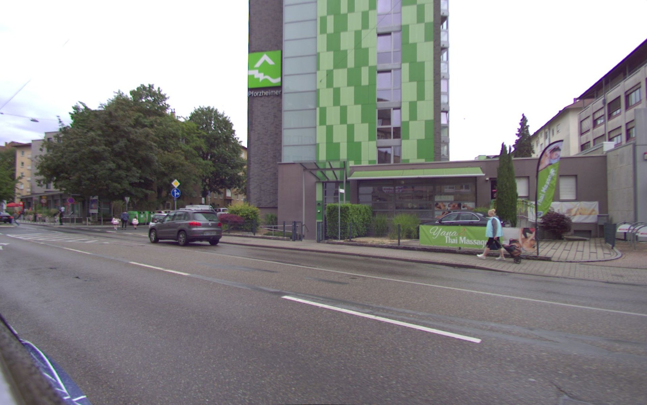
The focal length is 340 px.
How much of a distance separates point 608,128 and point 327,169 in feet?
108

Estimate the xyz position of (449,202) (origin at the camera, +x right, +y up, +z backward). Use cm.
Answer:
(769, -7, -1971)

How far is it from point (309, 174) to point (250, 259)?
13.8m

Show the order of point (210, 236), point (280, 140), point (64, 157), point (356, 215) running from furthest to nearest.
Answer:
point (64, 157) > point (280, 140) > point (356, 215) > point (210, 236)

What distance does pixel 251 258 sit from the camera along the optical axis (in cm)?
1164

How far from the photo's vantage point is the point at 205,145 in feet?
199

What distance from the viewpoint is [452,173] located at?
18407mm

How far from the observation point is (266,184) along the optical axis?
27158mm

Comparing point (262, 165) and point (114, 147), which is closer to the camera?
point (262, 165)

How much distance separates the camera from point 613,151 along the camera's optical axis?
54.5ft

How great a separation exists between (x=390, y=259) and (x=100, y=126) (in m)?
41.5

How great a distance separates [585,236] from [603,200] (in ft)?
6.33

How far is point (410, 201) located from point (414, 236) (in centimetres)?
589

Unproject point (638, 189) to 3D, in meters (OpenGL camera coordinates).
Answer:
(14.00, 0.49, -14.73)

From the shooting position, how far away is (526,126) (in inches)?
2297

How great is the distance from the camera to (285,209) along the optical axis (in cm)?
2464

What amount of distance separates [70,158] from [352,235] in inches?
1303

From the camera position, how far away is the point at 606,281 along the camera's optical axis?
8177 mm

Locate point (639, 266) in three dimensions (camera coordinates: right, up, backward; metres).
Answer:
(9.39, -1.85, -9.83)

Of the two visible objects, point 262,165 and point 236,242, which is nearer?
point 236,242

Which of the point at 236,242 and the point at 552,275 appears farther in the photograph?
the point at 236,242

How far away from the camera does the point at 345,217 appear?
1738 centimetres

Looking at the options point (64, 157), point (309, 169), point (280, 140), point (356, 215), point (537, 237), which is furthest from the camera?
point (64, 157)
